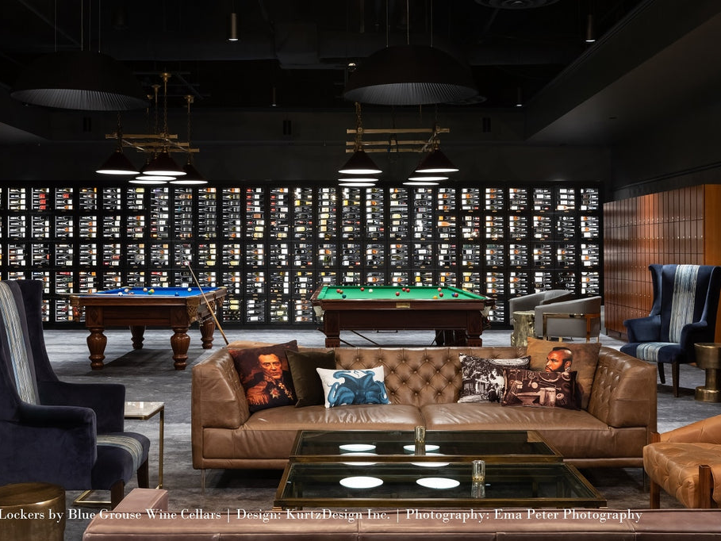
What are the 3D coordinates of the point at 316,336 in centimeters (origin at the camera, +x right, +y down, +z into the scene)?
(-70, 106, 1272)

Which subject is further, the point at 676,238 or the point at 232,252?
the point at 232,252

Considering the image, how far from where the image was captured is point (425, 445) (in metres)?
3.90

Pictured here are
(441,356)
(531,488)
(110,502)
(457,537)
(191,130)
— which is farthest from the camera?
(191,130)

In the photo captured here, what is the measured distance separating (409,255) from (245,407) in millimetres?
9387

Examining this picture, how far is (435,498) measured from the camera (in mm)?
3095

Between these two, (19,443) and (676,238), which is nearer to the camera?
(19,443)

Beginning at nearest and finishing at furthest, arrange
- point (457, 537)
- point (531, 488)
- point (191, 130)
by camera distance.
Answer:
1. point (457, 537)
2. point (531, 488)
3. point (191, 130)

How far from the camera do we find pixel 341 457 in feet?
12.0

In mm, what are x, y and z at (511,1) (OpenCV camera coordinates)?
(1067, -1902, 5664)

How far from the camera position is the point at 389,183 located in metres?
13.9

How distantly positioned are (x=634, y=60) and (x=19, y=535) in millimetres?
7193

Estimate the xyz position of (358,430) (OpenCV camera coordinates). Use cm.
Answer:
(-1, 87, 436)

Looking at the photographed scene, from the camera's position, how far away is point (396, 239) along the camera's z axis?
13882mm

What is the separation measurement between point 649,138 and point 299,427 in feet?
30.8

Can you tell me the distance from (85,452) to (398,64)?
7.30 ft

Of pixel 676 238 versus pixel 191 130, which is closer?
pixel 676 238

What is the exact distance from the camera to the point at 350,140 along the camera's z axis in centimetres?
1367

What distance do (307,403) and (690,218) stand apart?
6560 millimetres

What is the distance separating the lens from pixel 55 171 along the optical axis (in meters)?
13.9

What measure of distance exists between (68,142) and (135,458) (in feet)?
35.9

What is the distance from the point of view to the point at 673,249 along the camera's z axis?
1014cm

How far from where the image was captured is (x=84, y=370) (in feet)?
29.9
